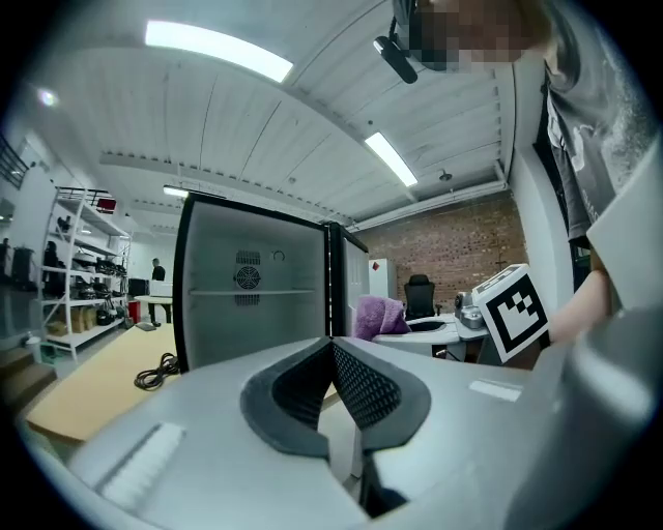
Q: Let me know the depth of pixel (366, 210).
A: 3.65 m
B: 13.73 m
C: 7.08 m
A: A
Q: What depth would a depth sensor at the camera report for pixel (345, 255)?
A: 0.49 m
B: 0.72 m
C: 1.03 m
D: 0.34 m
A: A
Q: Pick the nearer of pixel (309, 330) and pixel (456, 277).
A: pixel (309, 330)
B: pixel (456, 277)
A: A
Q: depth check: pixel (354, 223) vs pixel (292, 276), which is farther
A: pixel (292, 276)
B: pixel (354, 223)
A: B
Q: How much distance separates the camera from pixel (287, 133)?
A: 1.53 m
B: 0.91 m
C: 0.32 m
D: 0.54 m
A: A
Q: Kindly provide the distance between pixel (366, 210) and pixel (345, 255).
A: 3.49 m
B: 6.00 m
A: A
